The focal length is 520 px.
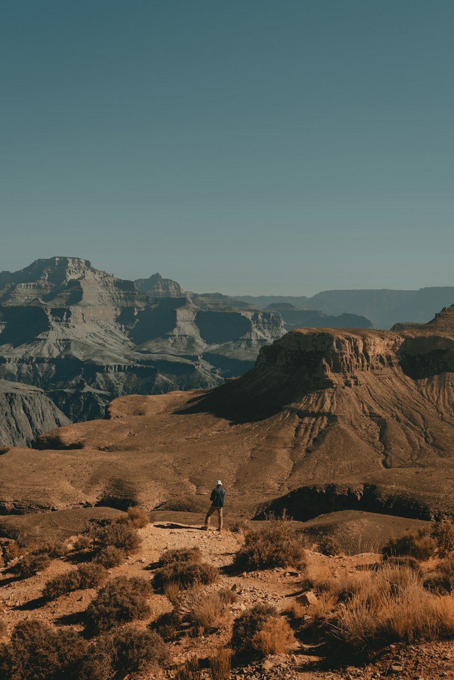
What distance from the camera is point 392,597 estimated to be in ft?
34.4

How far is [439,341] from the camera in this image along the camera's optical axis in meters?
73.5

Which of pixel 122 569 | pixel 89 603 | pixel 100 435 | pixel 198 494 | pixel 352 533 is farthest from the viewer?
pixel 100 435

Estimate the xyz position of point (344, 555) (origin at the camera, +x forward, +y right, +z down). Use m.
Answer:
(17.88, 4.07, 7.47)

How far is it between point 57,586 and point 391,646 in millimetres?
8816

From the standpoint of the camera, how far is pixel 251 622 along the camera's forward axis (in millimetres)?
10644

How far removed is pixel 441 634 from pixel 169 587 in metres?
6.65

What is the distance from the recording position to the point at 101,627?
452 inches

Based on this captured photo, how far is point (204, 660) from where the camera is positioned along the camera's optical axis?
9905 millimetres

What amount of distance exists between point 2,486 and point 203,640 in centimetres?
3656

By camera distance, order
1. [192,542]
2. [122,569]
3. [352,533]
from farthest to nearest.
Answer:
1. [352,533]
2. [192,542]
3. [122,569]

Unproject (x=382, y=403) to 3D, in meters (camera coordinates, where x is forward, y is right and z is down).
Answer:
(66.55, 20.02, 8.20)

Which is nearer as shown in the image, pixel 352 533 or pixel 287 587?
pixel 287 587

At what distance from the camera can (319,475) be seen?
50475 mm

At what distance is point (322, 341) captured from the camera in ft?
229

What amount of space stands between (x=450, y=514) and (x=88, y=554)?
21.7 m

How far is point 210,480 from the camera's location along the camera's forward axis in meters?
48.0

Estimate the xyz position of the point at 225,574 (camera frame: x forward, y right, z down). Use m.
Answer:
(14.92, -0.04, 6.76)

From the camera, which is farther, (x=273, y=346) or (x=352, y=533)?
(x=273, y=346)

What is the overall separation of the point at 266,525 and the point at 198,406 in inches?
1957

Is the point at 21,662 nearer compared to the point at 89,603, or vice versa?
the point at 21,662

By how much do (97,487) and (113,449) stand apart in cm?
1455

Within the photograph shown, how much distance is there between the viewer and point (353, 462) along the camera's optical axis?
175 feet
